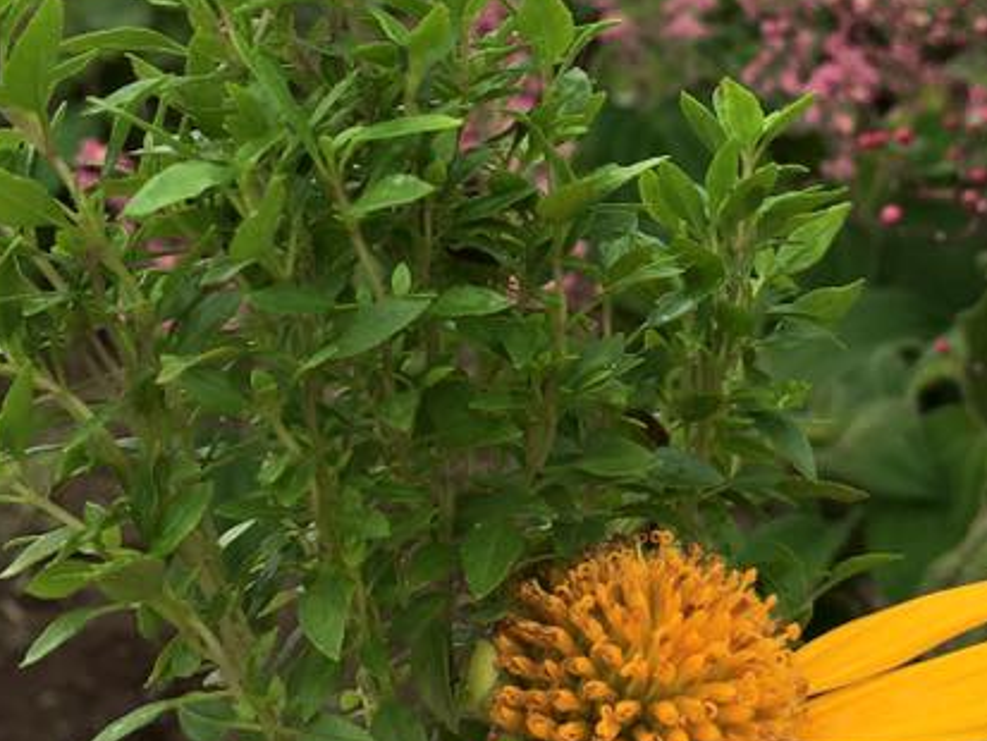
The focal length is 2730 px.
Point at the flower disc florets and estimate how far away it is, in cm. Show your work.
Location: (651, 677)
Opposite edges: (495, 651), (804, 699)
Size in the image = sqrt((804 - 495)^2 + (699 - 651)^2) = 313 px
True size ≈ 2.7 cm
Depth = focal length * true size / size in the image = 2730 * 2.7 / 313 = 23.5 cm
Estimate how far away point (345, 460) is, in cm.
23.1
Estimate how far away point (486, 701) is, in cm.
23.9
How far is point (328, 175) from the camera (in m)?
0.222
